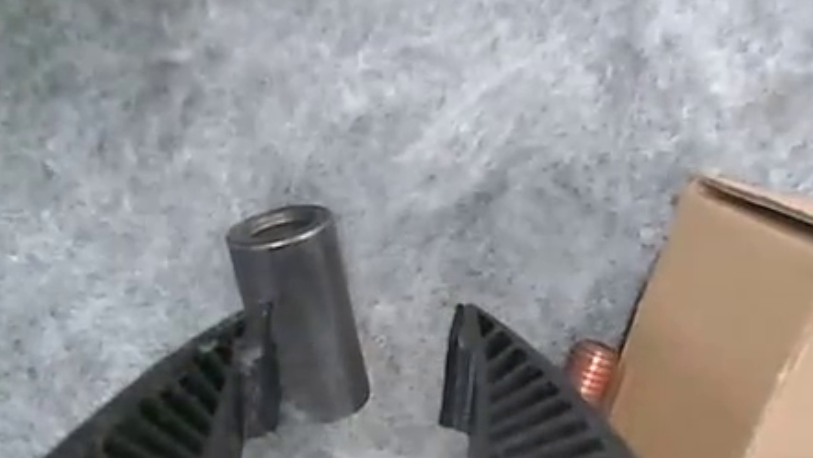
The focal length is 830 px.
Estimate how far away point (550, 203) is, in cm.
16.1
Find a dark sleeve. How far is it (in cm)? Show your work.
Location: (298, 306)
Endpoints: (275, 208), (328, 421)
Size in the image = √((328 − 275)² + (421 − 208)²) = 219 px
Real size ≈ 3.9 cm
Depth = focal length × real size ÷ size in the image = 830 × 3.9 ÷ 219 = 14.8 cm
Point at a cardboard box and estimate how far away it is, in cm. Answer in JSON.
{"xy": [788, 343], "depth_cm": 13.4}
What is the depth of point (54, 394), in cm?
14.0
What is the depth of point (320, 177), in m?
0.146
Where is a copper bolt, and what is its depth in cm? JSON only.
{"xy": [595, 368], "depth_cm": 16.4}
